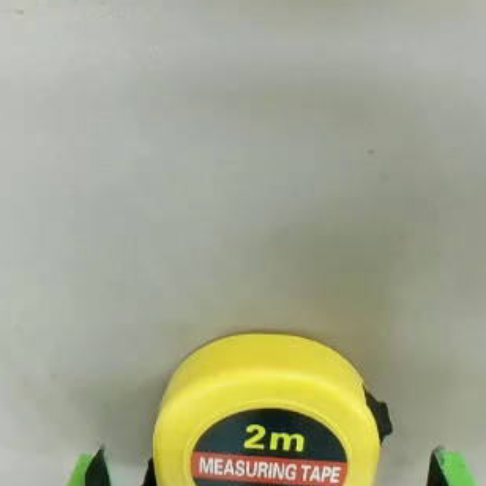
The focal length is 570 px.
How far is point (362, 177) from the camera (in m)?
0.13
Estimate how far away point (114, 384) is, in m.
0.16
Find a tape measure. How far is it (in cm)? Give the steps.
Location: (272, 429)
Opposite edges: (160, 411), (375, 462)
Span in pixels = sqrt((375 - 160)**2 + (462 - 411)**2) = 221 px
Real span ~ 5.5 cm
Distance = focal length * real span / span in pixels = 570 * 5.5 / 221 = 14.2 cm
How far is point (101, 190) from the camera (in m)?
0.13
